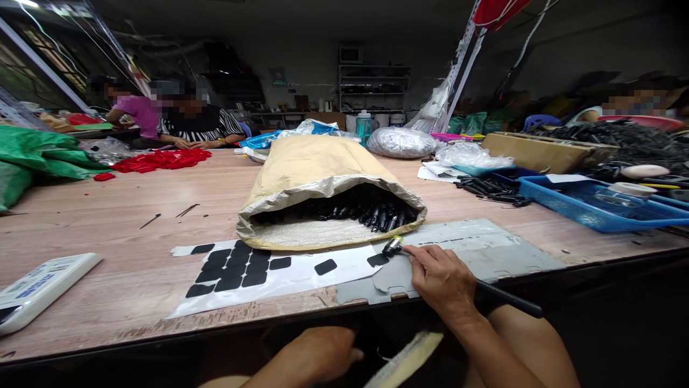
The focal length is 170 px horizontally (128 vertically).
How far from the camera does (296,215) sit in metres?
0.45

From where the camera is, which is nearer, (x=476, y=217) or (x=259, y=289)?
(x=259, y=289)

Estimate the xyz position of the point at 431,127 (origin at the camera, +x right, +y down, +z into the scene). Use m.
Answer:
(0.664, -0.682, 1.310)

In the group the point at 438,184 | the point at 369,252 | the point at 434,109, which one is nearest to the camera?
the point at 369,252

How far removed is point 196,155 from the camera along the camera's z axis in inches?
37.13

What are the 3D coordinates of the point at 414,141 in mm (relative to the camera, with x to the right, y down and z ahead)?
(353, -357, 871)

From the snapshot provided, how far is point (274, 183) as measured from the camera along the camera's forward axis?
459 millimetres

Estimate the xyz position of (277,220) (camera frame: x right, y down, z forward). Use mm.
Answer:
(-189, 98, 455)

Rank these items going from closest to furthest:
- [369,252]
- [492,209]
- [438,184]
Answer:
[369,252], [492,209], [438,184]

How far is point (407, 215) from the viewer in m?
0.43

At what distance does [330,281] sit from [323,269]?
3.1cm

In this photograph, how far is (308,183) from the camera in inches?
16.48

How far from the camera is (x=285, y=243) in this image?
0.37 meters

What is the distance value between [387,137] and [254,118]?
12.925ft

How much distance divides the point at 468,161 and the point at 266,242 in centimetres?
81.2

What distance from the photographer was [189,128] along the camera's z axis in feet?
3.82

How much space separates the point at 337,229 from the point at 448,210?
336 mm

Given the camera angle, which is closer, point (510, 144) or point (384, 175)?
point (384, 175)

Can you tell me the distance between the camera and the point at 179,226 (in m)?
0.44

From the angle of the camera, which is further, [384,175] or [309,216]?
[384,175]

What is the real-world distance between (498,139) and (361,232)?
0.85m

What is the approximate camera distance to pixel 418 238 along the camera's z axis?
0.39m

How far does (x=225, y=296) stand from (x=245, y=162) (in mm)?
839
